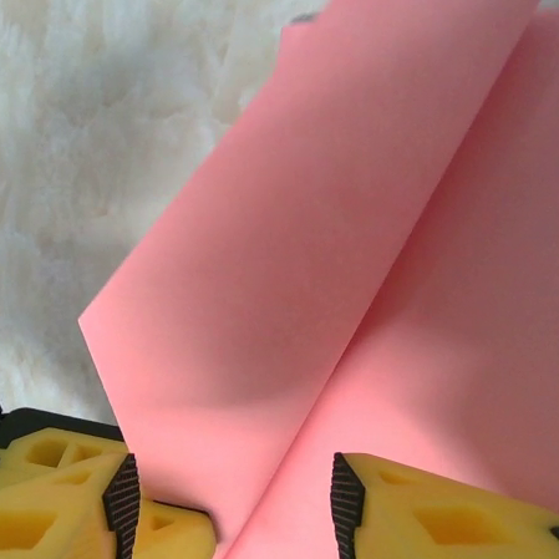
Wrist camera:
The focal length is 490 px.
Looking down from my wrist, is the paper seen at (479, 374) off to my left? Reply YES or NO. NO.
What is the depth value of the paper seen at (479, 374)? 0.094 meters.
